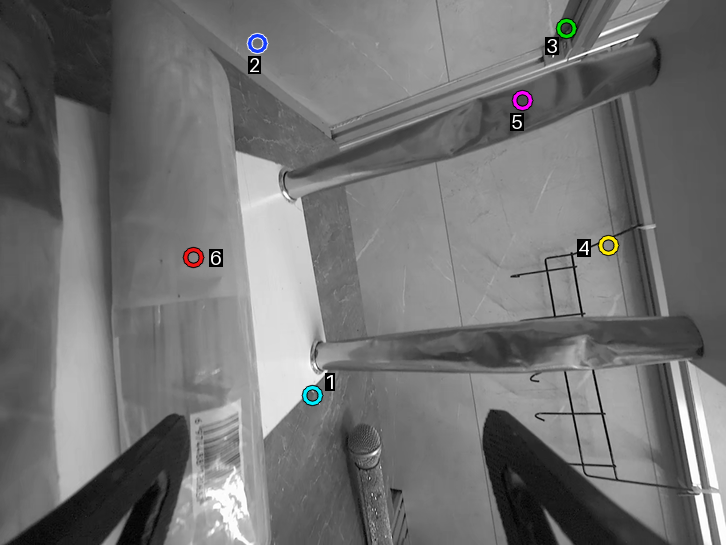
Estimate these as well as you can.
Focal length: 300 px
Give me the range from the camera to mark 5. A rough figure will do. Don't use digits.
twenty-two centimetres

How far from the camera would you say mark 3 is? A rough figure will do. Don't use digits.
forty-six centimetres

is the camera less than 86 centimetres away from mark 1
yes

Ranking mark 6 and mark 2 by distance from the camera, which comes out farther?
mark 2

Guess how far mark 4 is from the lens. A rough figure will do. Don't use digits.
fifty-three centimetres

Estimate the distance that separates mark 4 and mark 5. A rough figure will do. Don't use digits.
forty-three centimetres

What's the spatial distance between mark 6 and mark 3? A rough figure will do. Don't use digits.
sixty centimetres

